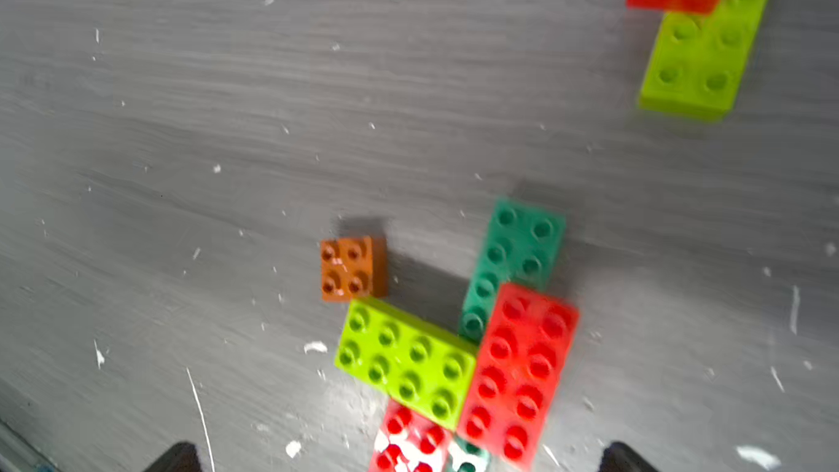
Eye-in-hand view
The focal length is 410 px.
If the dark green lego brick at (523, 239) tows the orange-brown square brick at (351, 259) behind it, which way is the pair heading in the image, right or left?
right
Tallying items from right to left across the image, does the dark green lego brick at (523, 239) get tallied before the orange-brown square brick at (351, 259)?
yes
